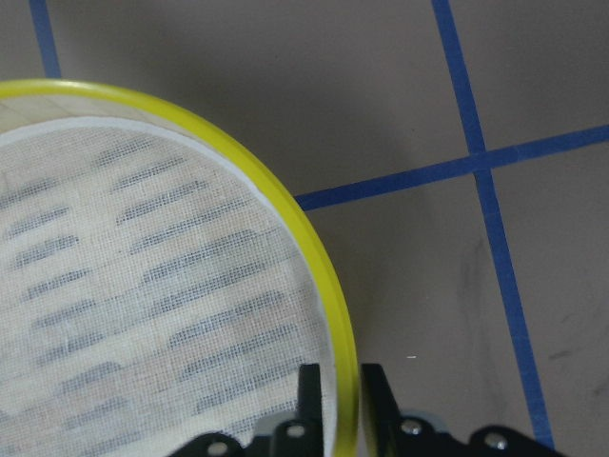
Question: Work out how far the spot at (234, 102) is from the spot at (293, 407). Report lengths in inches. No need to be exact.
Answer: 7 in

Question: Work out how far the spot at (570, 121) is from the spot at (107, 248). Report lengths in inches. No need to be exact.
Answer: 10 in

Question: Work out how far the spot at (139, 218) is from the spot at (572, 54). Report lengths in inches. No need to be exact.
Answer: 10 in

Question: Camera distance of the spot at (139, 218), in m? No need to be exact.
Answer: 0.19 m

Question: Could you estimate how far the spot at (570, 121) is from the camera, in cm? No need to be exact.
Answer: 26 cm

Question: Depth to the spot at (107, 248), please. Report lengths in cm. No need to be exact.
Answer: 19 cm

